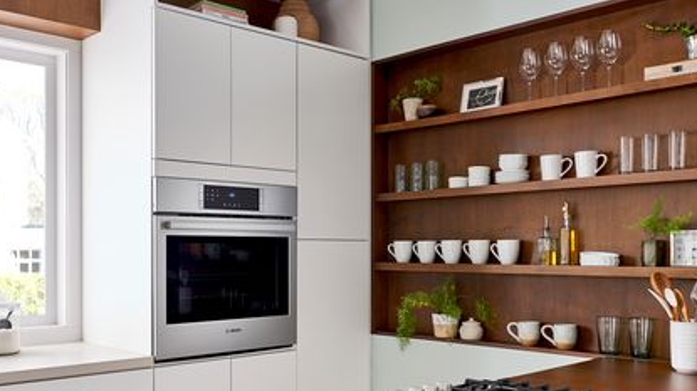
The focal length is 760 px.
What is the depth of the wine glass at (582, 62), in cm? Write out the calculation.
Edge pixels: (583, 35), (580, 89)
Actual size ≈ 20.4 cm
Apparent size = √((583 − 580)² + (89 − 35)²) = 54 px
Distance = focal length × actual size ÷ apparent size = 760 × 20.4 ÷ 54 = 287.1 cm
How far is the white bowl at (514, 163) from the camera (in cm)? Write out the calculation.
Edge pixels: (497, 162), (528, 161)
Actual size ≈ 12.4 cm
Apparent size = √((528 − 497)² + (162 − 161)²) = 31 px
Distance = focal length × actual size ÷ apparent size = 760 × 12.4 ÷ 31 = 304.0 cm
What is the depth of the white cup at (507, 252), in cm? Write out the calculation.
Edge pixels: (491, 251), (520, 251)
Actual size ≈ 12.0 cm
Apparent size = 520 − 491 = 29 px
Distance = focal length × actual size ÷ apparent size = 760 × 12.0 ÷ 29 = 314.5 cm
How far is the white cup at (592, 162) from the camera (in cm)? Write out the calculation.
Edge pixels: (573, 161), (608, 161)
Actual size ≈ 12.9 cm
Apparent size = 608 − 573 = 35 px
Distance = focal length × actual size ÷ apparent size = 760 × 12.9 ÷ 35 = 280.1 cm
